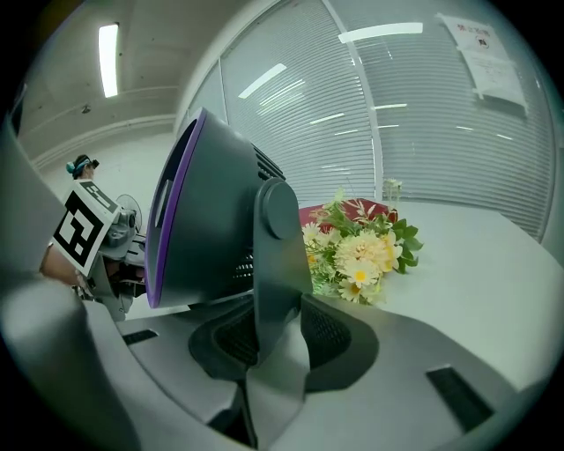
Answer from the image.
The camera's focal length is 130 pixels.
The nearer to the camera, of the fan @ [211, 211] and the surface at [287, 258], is the fan @ [211, 211].
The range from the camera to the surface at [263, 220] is eight centimetres.
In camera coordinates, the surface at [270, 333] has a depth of eight centimetres.
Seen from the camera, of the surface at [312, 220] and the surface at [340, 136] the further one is the surface at [340, 136].
